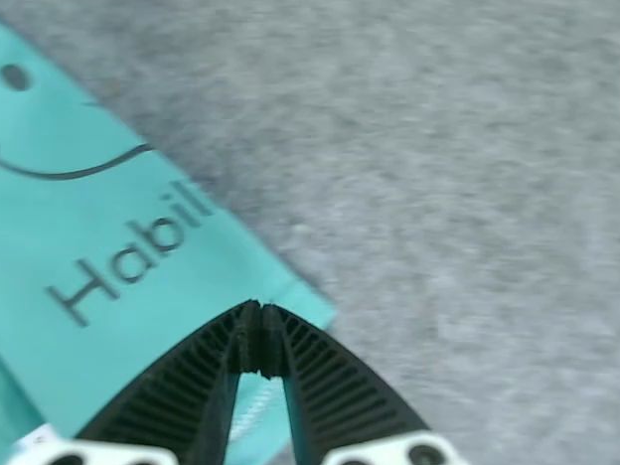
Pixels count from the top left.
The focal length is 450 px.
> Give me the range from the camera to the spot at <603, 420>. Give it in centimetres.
About 17.9 cm.
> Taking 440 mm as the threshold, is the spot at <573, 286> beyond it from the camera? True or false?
False.
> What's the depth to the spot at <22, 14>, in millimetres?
About 186 mm from the camera.
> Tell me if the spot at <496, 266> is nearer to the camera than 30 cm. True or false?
True.
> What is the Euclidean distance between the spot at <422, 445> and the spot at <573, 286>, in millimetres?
roughly 138 mm
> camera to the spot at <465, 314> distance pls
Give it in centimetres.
Roughly 18.1 cm from the viewpoint.
